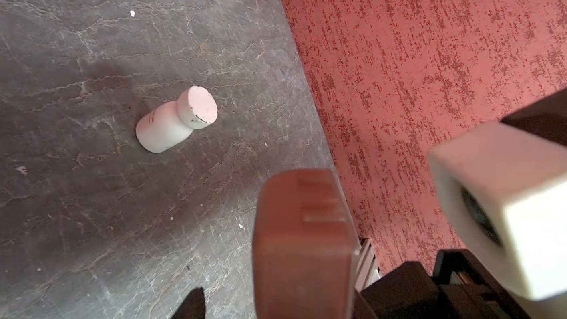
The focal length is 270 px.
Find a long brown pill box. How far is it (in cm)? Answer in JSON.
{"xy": [302, 284], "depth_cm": 5.9}
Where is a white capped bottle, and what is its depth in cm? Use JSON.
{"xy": [177, 126], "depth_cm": 22.4}
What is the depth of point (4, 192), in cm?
16.3
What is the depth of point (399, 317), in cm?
11.4
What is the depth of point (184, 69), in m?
0.323
